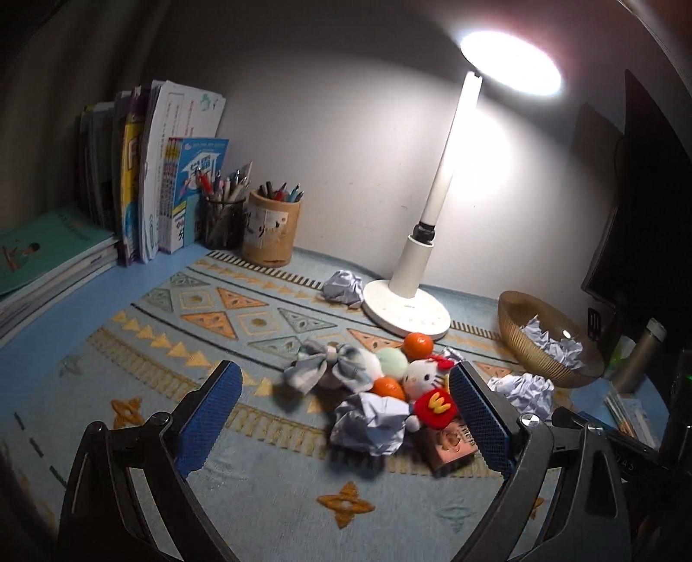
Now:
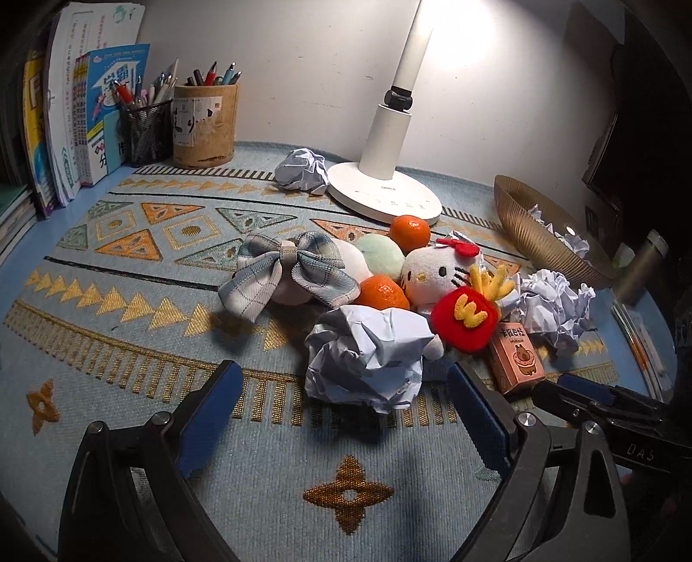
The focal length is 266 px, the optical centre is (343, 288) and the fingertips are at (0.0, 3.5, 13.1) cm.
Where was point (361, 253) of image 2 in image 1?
[379, 360]
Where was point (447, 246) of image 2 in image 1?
[434, 361]
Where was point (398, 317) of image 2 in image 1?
[391, 402]
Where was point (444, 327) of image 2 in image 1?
[421, 411]
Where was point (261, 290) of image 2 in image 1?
[312, 376]
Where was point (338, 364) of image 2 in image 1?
[353, 423]
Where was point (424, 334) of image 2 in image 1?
[404, 413]
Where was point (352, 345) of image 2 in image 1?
[361, 413]
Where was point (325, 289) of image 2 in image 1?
[351, 382]
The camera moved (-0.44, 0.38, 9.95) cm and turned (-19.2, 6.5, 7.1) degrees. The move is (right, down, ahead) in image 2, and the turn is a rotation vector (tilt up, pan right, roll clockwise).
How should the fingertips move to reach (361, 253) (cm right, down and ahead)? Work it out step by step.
In image 1: (379, 360)
Lens distortion: too large to triangulate
Depth by eye ≈ 19.7 cm
Right of the camera = (x - centre x) × depth / focal length = (361 - 343) × 19.7 / 266 = 1.3 cm
Down from the camera = (y - centre y) × depth / focal length = (253 - 288) × 19.7 / 266 = -2.6 cm
From the fingertips = (right, down, depth) - fingertips = (1.3, -2.6, 19.7) - (0.0, 3.5, 13.1) = (1.3, -6.1, 6.6) cm
Between the fingers? no
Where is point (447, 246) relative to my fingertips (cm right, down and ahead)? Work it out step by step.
In image 1: (434, 361)
Lens distortion: small
Without the rotation = (434, 361) rotated by (19.2, -6.5, -7.1) degrees = (402, 260)
Disparity in x = 402 - 447 = -45 px
Pixels from centre = 402 - 343 = 59 px
Depth = (focal length × move right - pixels from centre × move ahead) / disparity = (266 × (-0.44) - 59 × 9.95) / (-45) = (-117.04 - 587.05) / (-45) = -704.09 / (-45) = 15.6 cm
Right of the camera ≈ 6.5 cm
Down from the camera ≈ -2.6 cm
From the fingertips = (right, down, depth) - fingertips = (6.5, -2.6, 15.6) - (0.0, 3.5, 13.1) = (6.5, -6.1, 2.5) cm
Between the fingers? no
